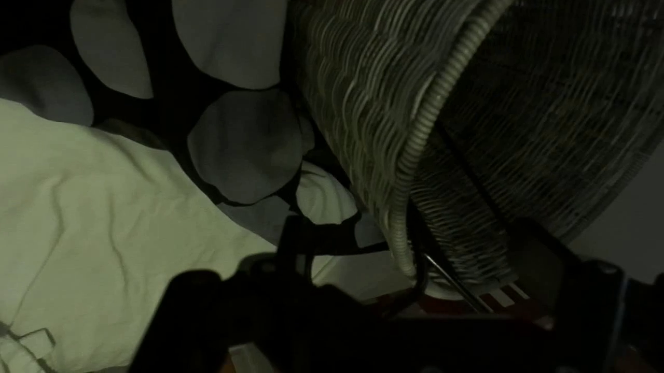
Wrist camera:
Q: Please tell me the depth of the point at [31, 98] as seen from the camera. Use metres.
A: 0.289 metres
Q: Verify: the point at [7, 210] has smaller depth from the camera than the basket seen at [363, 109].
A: no
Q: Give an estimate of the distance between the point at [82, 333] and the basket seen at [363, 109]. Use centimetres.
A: 46.8 centimetres
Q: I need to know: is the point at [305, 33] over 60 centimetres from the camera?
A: no
